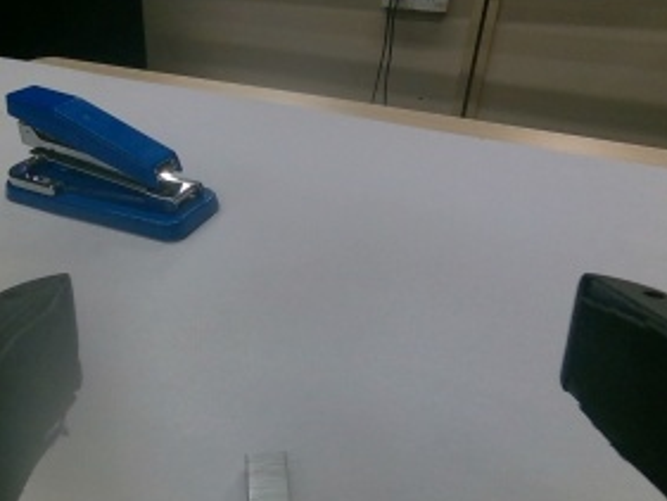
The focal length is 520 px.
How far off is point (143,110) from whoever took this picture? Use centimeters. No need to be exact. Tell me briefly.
The estimated depth of point (143,110) from the camera is 44 cm.
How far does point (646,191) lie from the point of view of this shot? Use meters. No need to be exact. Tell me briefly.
From the lens, point (646,191) is about 0.34 m away.
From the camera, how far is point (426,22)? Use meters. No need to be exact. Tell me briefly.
The camera sees point (426,22) at a depth of 1.41 m.
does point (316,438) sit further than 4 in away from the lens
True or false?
true
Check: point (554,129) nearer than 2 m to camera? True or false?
true
